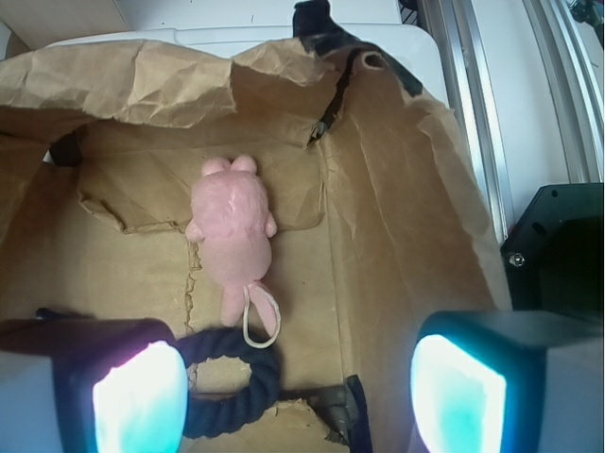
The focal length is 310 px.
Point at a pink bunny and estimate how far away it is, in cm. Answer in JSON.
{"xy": [233, 226], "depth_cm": 15.6}
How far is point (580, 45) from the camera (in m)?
0.223
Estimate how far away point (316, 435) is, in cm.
17.5
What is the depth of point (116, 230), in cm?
18.7
